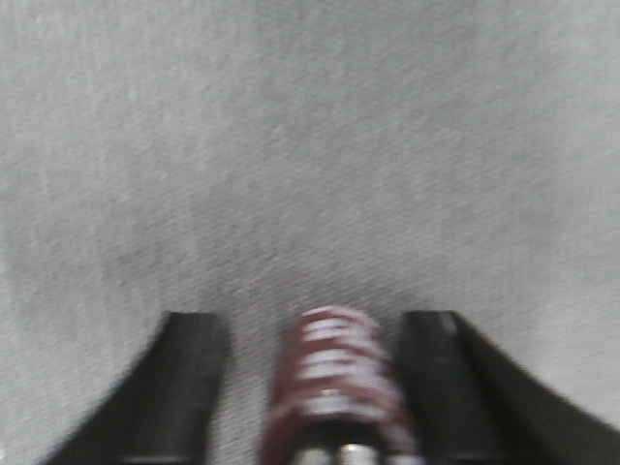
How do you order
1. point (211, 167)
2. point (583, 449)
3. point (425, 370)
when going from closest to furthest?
point (583, 449)
point (425, 370)
point (211, 167)

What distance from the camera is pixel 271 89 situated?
114 mm

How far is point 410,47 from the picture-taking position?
11.2 cm

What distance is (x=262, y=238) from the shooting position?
123mm

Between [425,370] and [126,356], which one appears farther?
[126,356]

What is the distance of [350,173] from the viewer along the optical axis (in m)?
0.119

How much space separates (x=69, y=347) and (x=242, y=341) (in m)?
0.045

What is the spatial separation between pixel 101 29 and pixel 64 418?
0.322 feet

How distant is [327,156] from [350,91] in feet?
0.053

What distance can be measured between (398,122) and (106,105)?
0.069m

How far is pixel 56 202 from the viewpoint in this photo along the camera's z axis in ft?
0.395

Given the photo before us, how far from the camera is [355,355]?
99mm

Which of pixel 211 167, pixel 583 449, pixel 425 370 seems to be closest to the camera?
pixel 583 449

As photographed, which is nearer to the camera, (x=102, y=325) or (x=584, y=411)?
(x=584, y=411)

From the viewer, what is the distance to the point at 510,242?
123mm

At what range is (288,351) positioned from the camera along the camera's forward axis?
106mm

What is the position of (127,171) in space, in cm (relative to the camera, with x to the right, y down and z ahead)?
(-4.4, -1.1, 11.9)

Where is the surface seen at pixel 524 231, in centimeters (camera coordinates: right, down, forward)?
(5.4, 0.3, 12.3)

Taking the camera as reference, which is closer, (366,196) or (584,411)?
(584,411)

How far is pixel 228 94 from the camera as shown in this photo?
0.376ft

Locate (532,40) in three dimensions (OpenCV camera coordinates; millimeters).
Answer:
(52, -42, 114)

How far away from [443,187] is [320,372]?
0.056m

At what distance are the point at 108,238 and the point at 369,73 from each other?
0.250 ft
